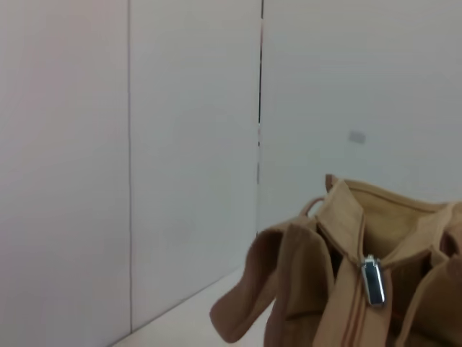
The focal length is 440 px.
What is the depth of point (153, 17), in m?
0.614
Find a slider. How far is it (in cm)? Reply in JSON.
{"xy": [371, 282], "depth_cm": 24.1}
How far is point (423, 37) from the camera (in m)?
0.798
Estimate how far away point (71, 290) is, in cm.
52.3
